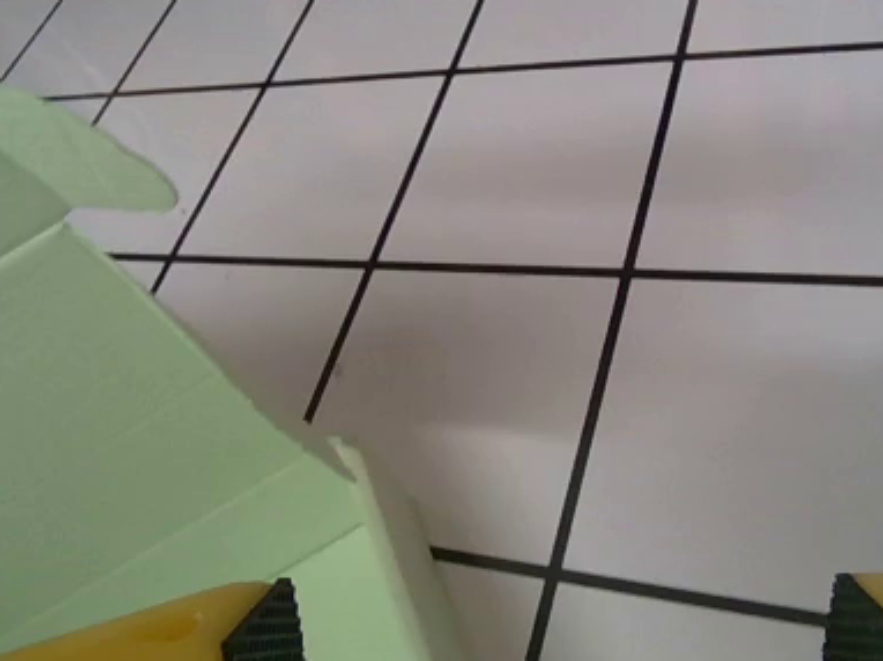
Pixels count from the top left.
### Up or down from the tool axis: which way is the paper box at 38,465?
Down.

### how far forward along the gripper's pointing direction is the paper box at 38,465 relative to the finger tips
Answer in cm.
9.6 cm.

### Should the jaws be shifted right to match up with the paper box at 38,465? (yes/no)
No.

